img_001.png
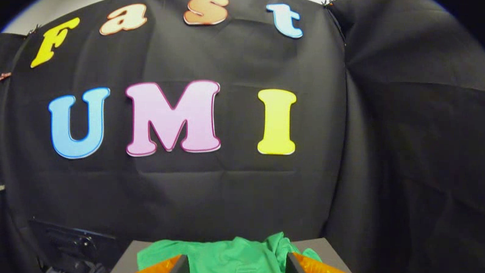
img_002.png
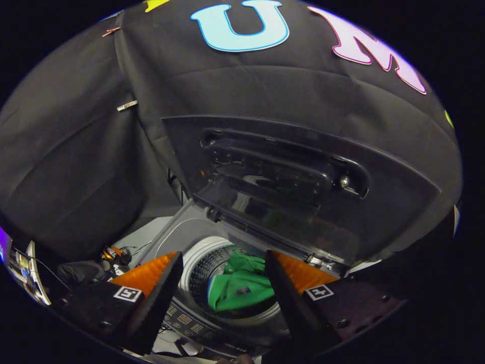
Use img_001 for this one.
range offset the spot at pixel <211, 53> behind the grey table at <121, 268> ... 537 mm.
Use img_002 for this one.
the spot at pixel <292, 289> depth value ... 79 mm.
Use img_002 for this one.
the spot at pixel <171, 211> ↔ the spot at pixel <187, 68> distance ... 977 mm.
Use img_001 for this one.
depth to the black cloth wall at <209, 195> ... 750 mm.
